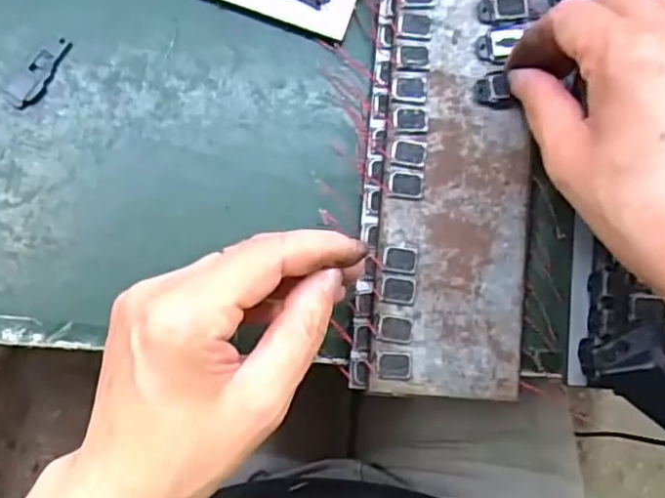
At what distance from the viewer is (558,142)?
0.265 meters

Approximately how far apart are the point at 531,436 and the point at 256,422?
281 millimetres

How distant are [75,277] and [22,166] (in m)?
0.059

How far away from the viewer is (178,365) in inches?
8.08

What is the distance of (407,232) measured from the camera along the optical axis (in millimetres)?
306

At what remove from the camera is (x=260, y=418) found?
0.224 metres

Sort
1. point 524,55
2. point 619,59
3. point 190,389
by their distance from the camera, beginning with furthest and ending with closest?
point 524,55
point 619,59
point 190,389

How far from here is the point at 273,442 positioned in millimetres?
429

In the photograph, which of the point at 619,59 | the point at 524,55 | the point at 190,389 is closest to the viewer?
the point at 190,389

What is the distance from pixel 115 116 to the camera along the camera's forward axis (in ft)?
1.011

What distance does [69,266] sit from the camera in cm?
29.7

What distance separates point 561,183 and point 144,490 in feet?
0.645

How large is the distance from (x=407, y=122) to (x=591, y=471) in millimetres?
925

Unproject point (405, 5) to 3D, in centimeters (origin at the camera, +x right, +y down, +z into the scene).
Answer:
(3.5, -11.7, 31.4)

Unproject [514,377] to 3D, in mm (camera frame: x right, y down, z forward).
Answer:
(85, 61, 304)

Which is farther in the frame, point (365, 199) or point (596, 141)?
point (365, 199)

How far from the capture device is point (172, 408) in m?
0.207

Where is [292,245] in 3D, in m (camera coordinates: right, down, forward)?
(-0.015, -0.001, 0.229)

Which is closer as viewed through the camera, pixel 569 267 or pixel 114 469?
pixel 114 469

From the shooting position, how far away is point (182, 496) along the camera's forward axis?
0.217 meters

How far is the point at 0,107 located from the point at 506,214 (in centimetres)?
24.9

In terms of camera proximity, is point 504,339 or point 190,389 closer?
point 190,389

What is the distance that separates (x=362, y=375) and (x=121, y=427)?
0.401 ft
